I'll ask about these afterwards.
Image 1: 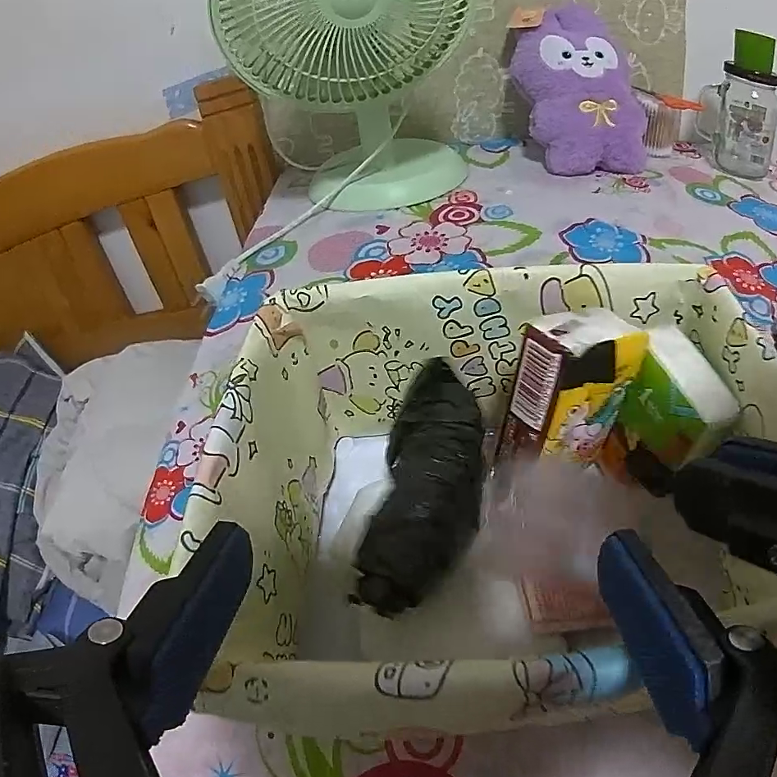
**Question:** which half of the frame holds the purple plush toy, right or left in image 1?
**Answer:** right

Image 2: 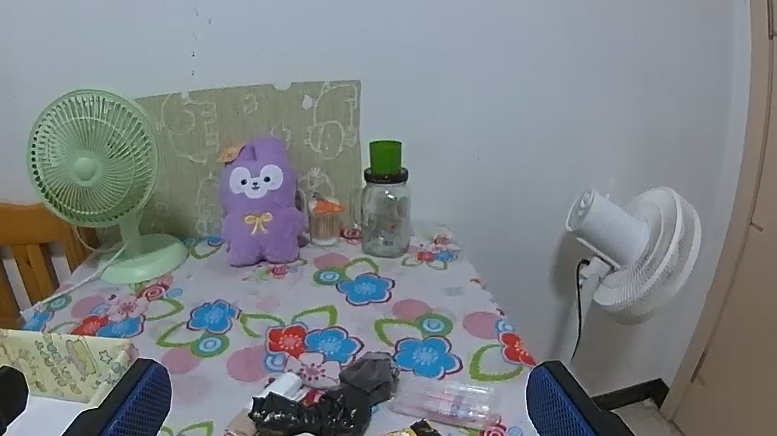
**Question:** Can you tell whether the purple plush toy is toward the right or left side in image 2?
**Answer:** left

